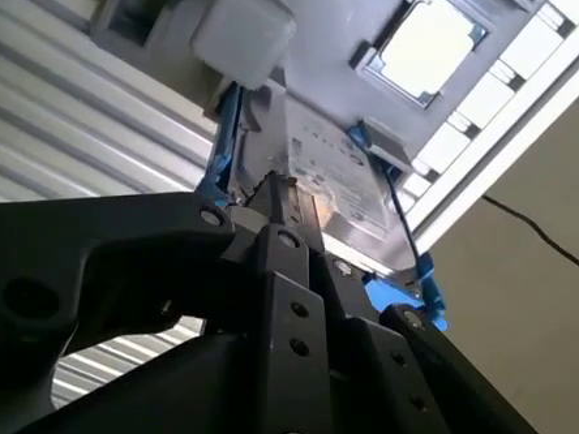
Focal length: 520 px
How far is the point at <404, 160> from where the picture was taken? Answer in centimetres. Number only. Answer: 32.0
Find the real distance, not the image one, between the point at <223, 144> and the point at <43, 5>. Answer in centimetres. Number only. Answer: 16.4
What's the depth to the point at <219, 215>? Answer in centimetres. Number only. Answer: 11.4
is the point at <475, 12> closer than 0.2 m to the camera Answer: no
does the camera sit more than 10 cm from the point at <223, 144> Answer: yes
